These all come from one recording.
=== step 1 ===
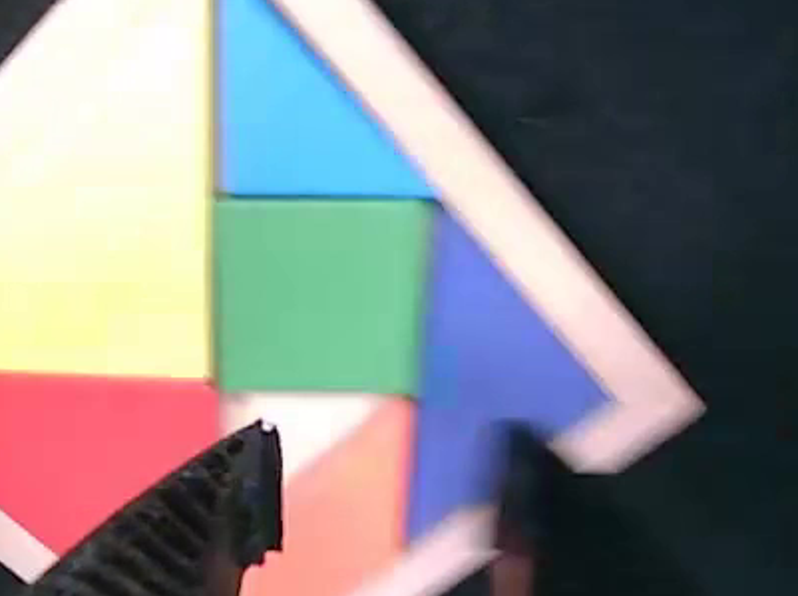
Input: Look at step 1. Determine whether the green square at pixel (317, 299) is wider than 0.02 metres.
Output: yes
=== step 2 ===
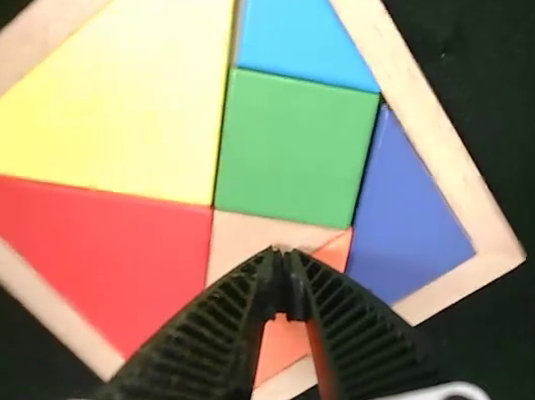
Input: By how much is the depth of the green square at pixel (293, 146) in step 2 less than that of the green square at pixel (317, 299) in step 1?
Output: 0.038 metres
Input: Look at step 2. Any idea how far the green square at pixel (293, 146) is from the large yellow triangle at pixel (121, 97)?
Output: roughly 0.043 metres
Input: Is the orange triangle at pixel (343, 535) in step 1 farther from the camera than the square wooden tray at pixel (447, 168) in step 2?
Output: yes
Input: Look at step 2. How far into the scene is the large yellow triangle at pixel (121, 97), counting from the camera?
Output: roughly 0.112 metres
